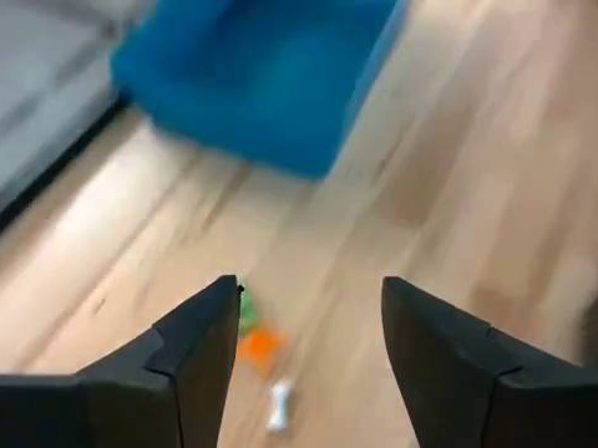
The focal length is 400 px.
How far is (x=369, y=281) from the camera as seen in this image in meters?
0.269

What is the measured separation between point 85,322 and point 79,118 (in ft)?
0.607

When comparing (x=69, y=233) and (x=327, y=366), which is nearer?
(x=327, y=366)

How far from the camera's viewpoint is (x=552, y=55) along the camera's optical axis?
375 mm

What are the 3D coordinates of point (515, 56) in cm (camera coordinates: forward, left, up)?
(37.6, -19.6, 15.3)

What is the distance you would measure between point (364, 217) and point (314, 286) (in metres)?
0.065

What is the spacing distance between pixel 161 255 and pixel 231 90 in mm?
170

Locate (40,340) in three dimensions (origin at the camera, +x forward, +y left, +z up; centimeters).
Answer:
(25.3, 17.0, -7.6)

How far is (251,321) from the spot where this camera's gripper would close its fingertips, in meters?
0.150

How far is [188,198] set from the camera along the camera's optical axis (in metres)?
0.308

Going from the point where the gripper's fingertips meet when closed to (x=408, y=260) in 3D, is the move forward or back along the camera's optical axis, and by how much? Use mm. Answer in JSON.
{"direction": "forward", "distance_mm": 166}

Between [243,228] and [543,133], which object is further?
[543,133]

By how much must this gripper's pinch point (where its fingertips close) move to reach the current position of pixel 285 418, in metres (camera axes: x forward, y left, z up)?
(0.117, 0.012, -0.091)

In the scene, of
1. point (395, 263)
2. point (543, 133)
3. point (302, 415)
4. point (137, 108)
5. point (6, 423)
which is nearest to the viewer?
point (6, 423)

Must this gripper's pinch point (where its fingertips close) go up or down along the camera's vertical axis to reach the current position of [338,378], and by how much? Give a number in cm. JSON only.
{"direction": "down", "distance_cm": 7.1}

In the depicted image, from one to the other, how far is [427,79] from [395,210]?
0.146 m

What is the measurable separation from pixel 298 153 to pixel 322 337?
12.7 centimetres

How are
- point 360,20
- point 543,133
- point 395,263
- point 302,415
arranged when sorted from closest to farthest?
point 302,415
point 395,263
point 543,133
point 360,20

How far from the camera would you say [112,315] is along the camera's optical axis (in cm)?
26.1

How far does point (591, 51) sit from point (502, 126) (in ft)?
0.428

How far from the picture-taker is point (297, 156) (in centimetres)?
29.1

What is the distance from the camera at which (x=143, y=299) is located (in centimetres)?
26.7

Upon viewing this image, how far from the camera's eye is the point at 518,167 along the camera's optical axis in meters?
0.312

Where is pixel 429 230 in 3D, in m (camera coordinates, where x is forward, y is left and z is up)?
(0.287, -0.090, -0.005)

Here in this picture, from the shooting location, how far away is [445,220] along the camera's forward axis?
29.1 cm

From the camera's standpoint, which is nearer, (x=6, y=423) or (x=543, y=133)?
(x=6, y=423)

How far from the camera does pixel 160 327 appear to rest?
0.238ft
